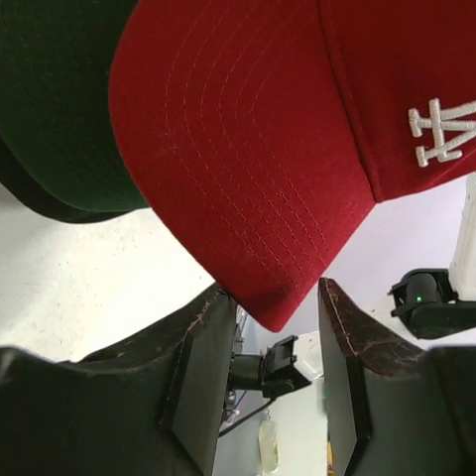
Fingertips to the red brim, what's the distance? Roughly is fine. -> 58 millimeters
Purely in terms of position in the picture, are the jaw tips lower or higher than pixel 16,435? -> higher
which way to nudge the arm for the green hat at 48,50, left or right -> left
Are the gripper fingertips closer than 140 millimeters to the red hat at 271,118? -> yes
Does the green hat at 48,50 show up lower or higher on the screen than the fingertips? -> higher
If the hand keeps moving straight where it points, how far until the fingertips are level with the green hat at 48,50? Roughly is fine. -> 64 millimeters
